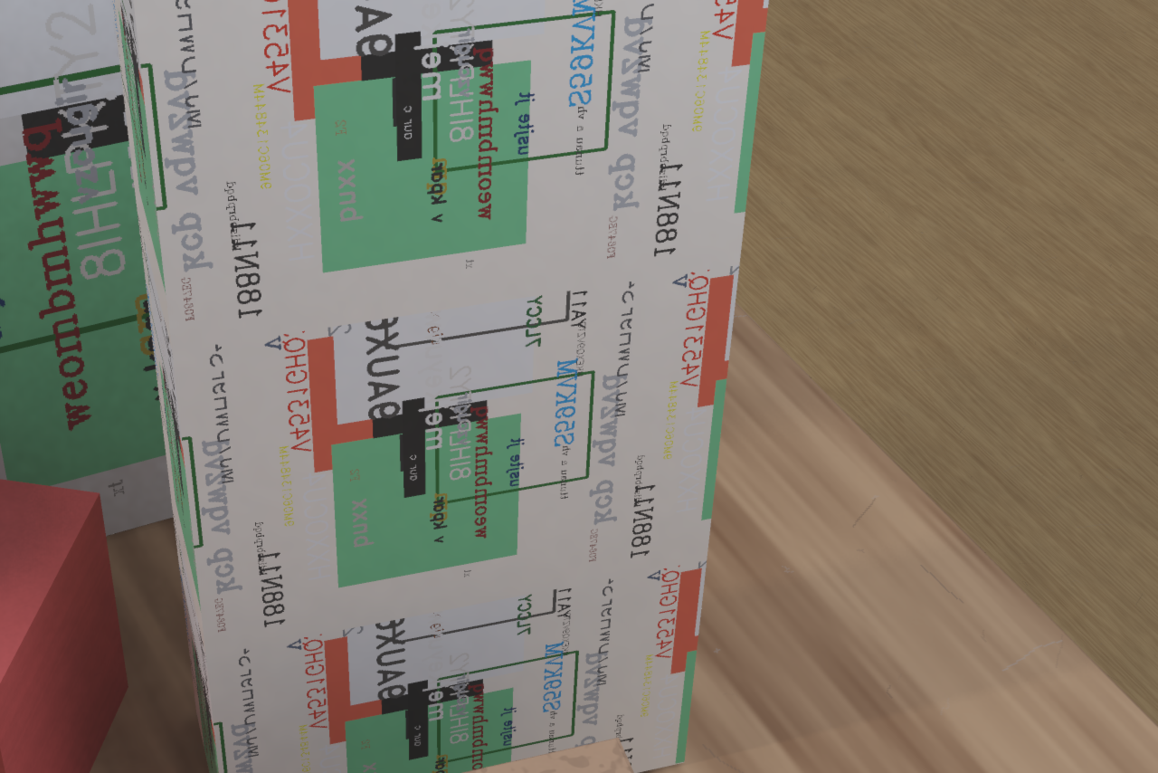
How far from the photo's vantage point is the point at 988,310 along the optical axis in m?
2.07

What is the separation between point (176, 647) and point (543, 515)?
107 mm

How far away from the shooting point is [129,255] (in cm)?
38.1

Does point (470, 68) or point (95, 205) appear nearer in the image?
point (470, 68)

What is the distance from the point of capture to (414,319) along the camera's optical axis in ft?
0.96

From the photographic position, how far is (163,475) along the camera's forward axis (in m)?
0.42

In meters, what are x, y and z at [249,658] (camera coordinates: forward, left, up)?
(0.326, 0.054, -0.044)

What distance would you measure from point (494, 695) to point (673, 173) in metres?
0.11

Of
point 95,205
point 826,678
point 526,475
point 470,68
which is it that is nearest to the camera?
point 470,68

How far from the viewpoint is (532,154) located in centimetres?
28.2

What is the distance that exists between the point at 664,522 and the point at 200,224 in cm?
10.2

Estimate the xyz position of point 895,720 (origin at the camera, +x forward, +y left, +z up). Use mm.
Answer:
(390, -62, -65)

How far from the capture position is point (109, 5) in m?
0.35

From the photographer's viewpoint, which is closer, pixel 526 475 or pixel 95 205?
pixel 526 475

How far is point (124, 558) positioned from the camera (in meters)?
0.42

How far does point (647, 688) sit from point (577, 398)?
0.239ft

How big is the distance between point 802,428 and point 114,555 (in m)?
0.16

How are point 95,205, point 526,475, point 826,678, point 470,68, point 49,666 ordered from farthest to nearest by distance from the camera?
point 826,678
point 95,205
point 49,666
point 526,475
point 470,68

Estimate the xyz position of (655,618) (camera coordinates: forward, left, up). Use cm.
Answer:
(35.0, -1.3, -4.1)

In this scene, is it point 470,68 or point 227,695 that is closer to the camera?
point 470,68

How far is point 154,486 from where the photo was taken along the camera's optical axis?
0.42 meters

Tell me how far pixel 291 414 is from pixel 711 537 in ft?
0.50

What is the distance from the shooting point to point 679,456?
12.89 inches
